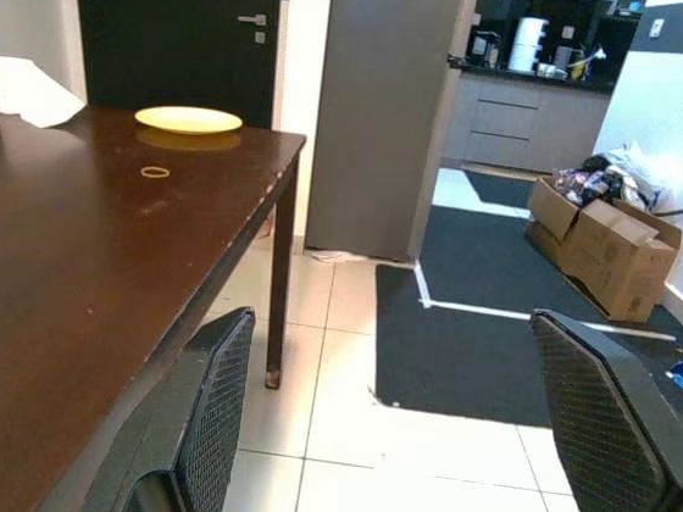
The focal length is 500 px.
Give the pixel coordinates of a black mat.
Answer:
(486,339)

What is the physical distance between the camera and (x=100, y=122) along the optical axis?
2.872ft

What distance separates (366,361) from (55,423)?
3.869ft

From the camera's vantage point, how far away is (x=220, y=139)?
0.873 m

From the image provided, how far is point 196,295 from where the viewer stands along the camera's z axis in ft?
1.315

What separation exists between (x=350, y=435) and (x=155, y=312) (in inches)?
34.66

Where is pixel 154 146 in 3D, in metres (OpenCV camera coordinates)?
(-0.297, -0.173, 0.780)

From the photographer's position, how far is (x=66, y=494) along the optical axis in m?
0.229

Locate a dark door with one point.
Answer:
(179,40)

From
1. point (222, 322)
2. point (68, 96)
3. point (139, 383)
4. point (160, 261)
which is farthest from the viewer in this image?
point (68, 96)

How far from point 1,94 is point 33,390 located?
0.783m

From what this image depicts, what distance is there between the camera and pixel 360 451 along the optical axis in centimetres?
110.5

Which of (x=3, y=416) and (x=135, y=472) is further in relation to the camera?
(x=3, y=416)

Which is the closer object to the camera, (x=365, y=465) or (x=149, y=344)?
(x=149, y=344)

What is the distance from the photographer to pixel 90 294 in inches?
14.48

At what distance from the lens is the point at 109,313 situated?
349 mm

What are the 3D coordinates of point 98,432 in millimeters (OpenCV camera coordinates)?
(-128, 93, 256)

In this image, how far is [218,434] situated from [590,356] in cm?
6.5

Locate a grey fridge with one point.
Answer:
[379, 107]

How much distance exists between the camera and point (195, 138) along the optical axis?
86.0cm
